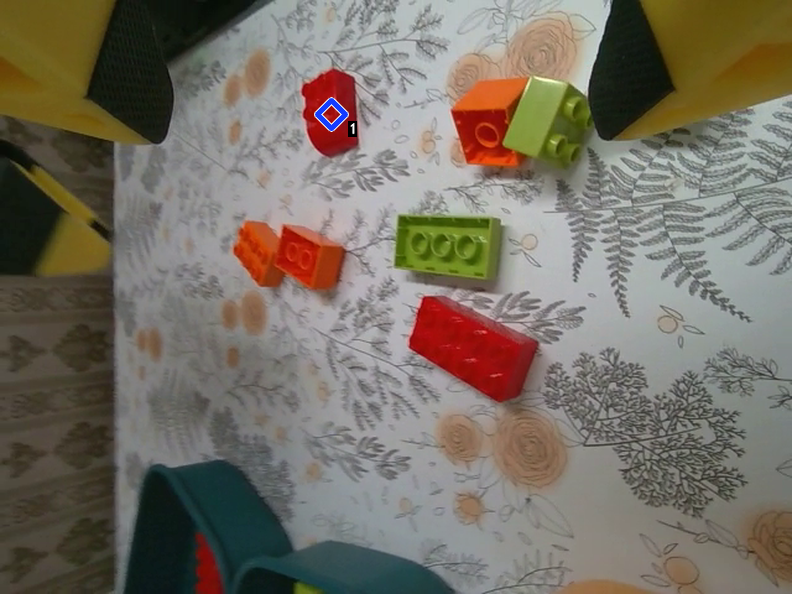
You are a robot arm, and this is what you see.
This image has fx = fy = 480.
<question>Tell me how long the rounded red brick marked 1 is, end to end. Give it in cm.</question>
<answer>Approximately 5.4 cm</answer>
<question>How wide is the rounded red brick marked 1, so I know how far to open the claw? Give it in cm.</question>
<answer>Approximately 3.8 cm</answer>
